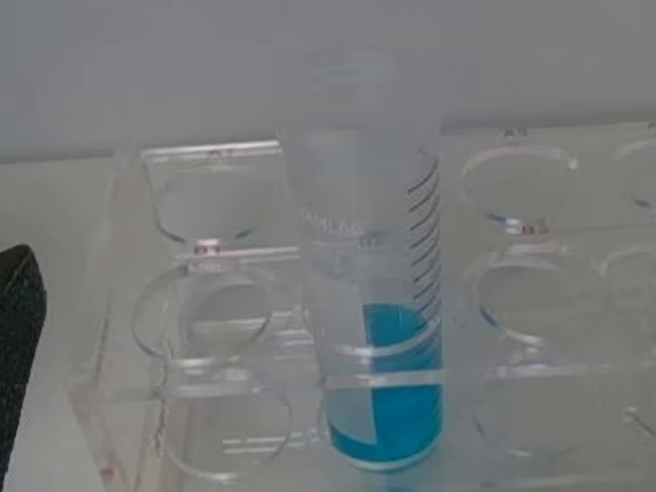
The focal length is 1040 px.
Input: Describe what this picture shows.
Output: A translucent tube with some coloured liquid in the bottom stands in a clear rack with round holes, against a plain pale background.
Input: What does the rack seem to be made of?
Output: Clear plastic, probably acrylic
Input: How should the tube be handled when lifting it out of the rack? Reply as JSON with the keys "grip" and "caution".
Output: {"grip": "hold it gently near the top and lift straight up", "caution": "keep it upright so the liquid does not spill"}
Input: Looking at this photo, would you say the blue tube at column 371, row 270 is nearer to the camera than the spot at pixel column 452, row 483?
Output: yes
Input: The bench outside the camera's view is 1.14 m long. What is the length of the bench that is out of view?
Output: The bench is 1.14 m long.
